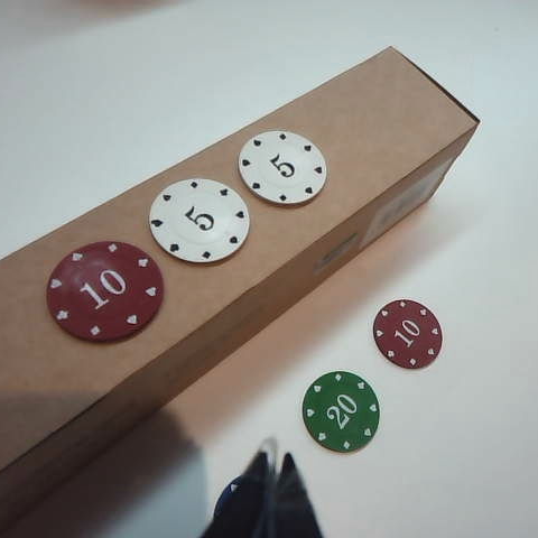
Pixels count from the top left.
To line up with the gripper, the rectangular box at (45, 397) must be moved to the right in this image.
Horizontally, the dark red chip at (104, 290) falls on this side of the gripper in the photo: left
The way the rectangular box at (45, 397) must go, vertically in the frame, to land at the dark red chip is up.
